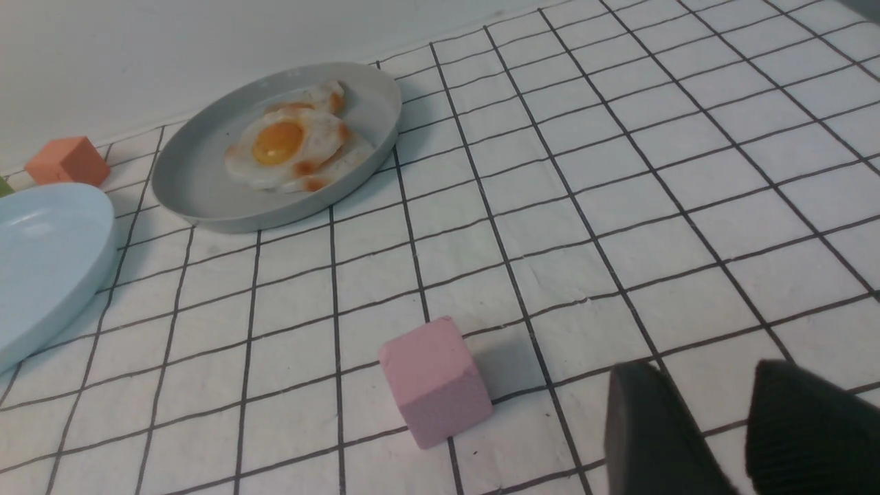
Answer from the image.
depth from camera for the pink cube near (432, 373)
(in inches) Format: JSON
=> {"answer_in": 9.7}
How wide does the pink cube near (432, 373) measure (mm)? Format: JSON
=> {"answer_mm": 34}
